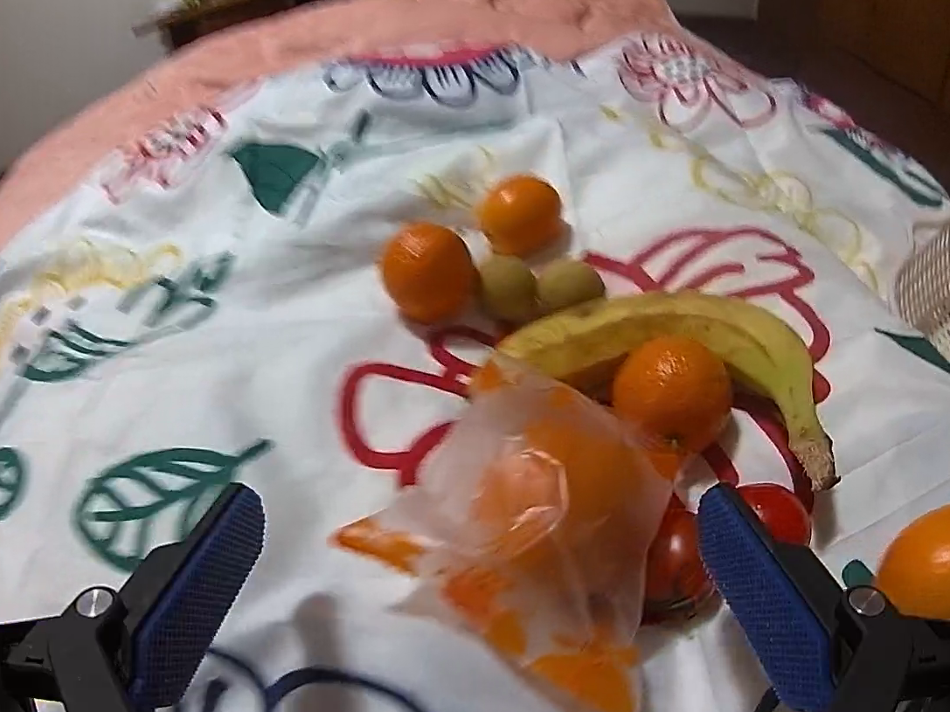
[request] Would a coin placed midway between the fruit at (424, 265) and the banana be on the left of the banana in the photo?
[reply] Yes.
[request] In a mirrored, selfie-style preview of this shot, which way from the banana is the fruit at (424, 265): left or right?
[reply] Right.
